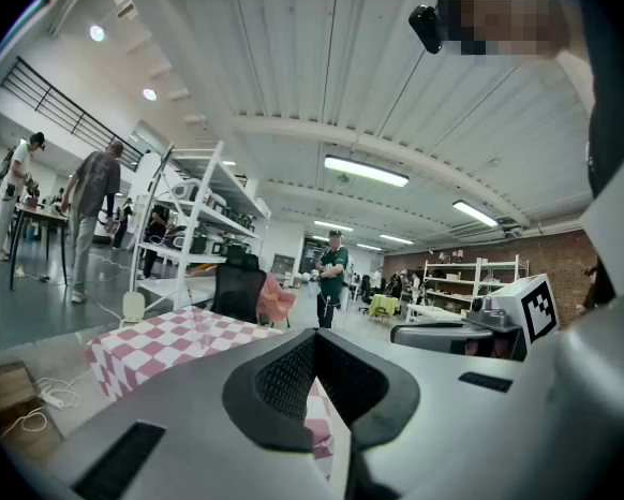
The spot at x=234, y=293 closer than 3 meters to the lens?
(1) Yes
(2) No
1
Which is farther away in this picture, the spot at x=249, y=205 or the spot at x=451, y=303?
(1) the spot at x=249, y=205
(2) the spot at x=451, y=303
2
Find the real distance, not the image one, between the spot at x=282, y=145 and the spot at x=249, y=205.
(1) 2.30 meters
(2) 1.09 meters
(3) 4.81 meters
2
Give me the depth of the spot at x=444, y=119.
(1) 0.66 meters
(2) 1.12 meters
2
